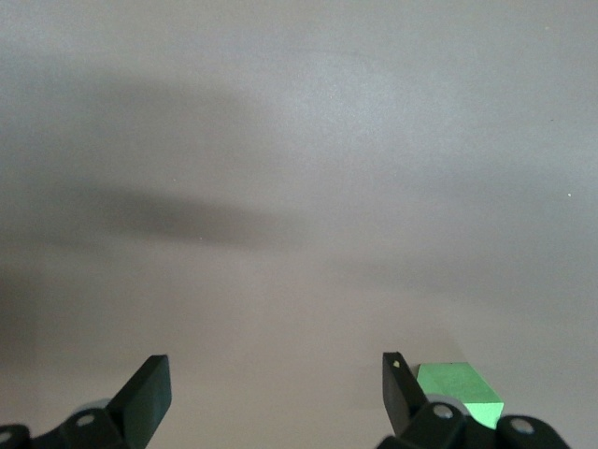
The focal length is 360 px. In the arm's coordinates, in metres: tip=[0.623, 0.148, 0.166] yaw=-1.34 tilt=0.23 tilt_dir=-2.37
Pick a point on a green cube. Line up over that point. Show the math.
Green cube: at (458, 381)
Going straight down, the gripper lands at: (264, 234)
Gap right in the picture ≈ 0.195 m
Gap up in the picture ≈ -0.166 m
Picture right, in the arm's axes = (cos(yaw), sin(yaw)) = (cos(-1.34), sin(-1.34)) = (0.229, -0.973)
Picture up, in the arm's axes = (-sin(yaw), cos(yaw)) = (0.973, 0.229)
Move = gap right · picture right + gap up · picture up = 0.195 · (0.229, -0.973) + (-0.166) · (0.973, 0.229) = (-0.117, -0.228) m
New position = tip + move = (0.623, 0.148) + (-0.117, -0.228) = (0.506, -0.080) m
Distance to move = √((-0.117)² + (-0.228)²) = 0.256 m
Lined up already (within 0.02 m)? 0.256 ≥ 0.02, so no
